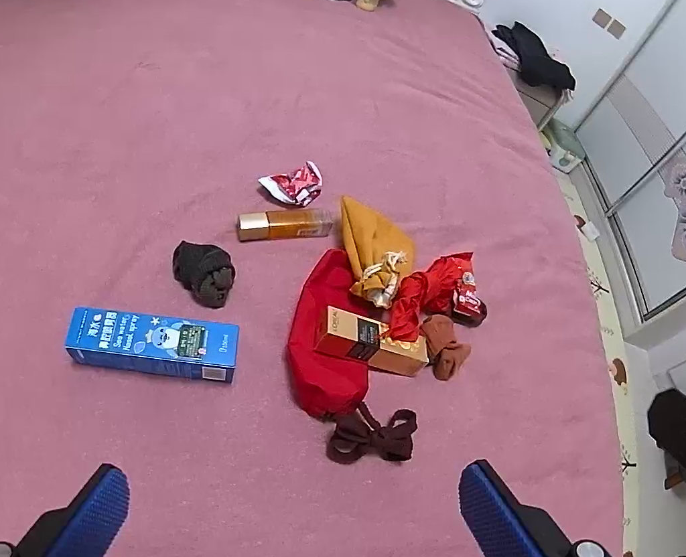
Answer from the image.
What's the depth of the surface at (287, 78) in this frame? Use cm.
73.8 cm
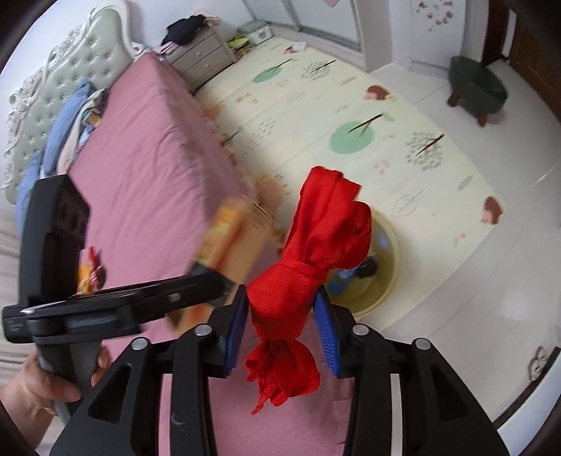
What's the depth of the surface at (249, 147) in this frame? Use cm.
94.3 cm
